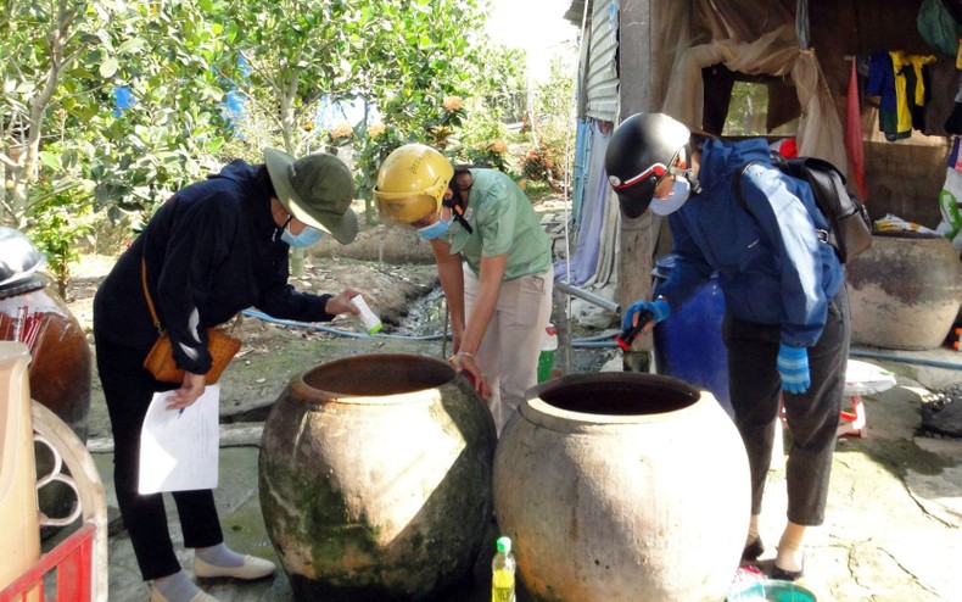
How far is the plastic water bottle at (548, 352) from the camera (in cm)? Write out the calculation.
Edge pixels: (553, 324), (542, 382)
True size ≈ 36.4 cm
Size in pixels = √((553 − 542)² + (382 − 324)²) = 59 px
Focal length ≈ 790 px
Depth = focal length × true size ÷ size in pixels = 790 × 36.4 ÷ 59 = 487.4 cm
